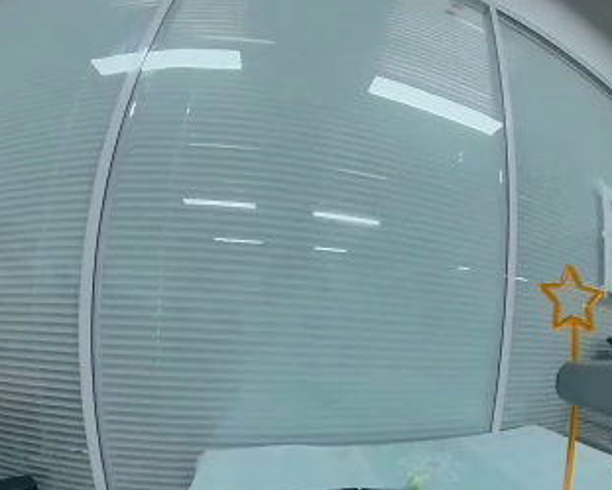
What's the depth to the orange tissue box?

not in the image

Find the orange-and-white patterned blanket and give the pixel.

not found

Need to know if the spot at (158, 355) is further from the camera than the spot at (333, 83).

nope

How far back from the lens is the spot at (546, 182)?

87.5 cm

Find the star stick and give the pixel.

(569, 304)

